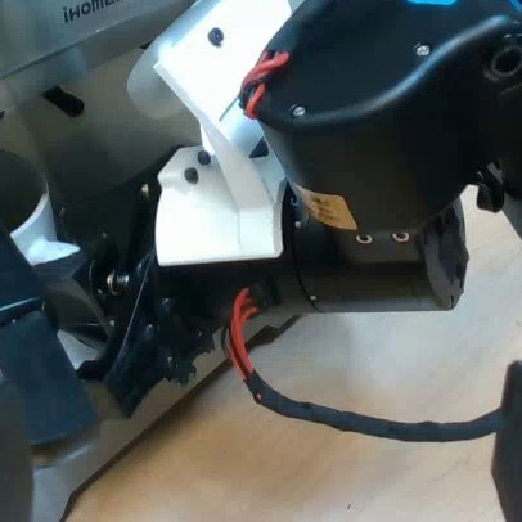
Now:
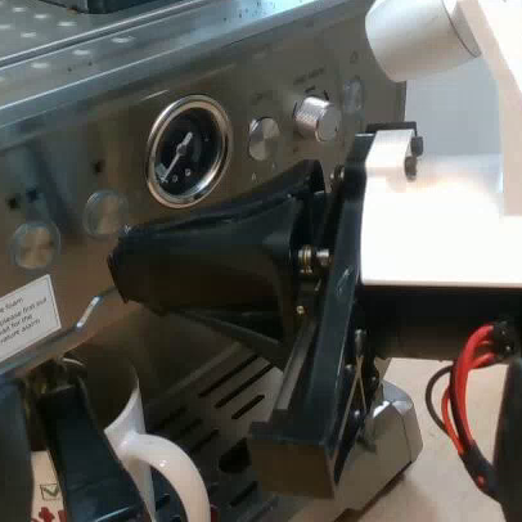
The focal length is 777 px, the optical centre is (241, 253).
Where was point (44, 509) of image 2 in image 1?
out of view
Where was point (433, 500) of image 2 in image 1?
[350, 319]
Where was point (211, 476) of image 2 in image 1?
hidden
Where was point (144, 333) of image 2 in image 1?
[56, 144]
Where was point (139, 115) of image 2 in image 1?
out of view
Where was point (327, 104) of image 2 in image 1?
out of view
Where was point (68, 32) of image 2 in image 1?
out of view
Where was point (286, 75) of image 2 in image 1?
out of view
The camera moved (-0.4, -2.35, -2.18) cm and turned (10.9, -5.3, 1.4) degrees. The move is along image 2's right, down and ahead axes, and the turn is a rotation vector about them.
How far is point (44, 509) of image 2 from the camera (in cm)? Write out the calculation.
In image 1: out of view, so can't triangulate
Estimated depth ≈ 36.6 cm
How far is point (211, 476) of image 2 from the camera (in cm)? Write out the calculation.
In image 1: hidden, so can't triangulate
Estimated depth ≈ 45.7 cm
